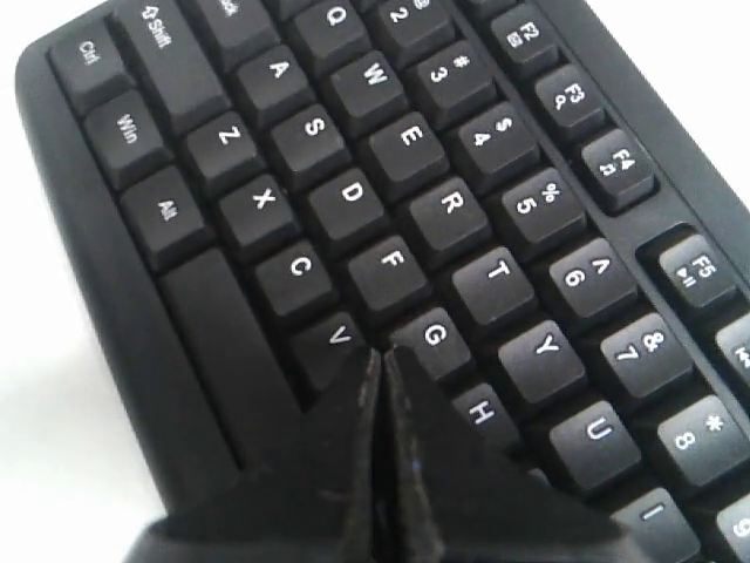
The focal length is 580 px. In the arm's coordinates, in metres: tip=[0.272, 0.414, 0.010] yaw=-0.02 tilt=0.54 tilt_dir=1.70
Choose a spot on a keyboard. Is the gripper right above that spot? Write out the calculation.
Keyboard: at (290, 184)
Where the gripper would land: (382, 420)
Offset right in the image ≈ -0.022 m
Offset up in the image ≈ 0.053 m
Image right, in the arm's axes = (cos(yaw), sin(yaw)) = (cos(-0.02), sin(-0.02)) = (1.000, -0.020)
Image up, in the arm's axes = (-sin(yaw), cos(yaw)) = (0.020, 1.000)
Move = offset right × image right + offset up × image up = -0.022 × (1.000, -0.020) + 0.053 × (0.020, 1.000) = (-0.021, 0.053) m
Target = tip + move = (0.272, 0.414) + (-0.021, 0.053) = (0.251, 0.467) m
Distance to move = √((-0.021)² + 0.053²) = 0.057 m
Lined up (within 0.02 m)? 0.057 ≥ 0.02, so no
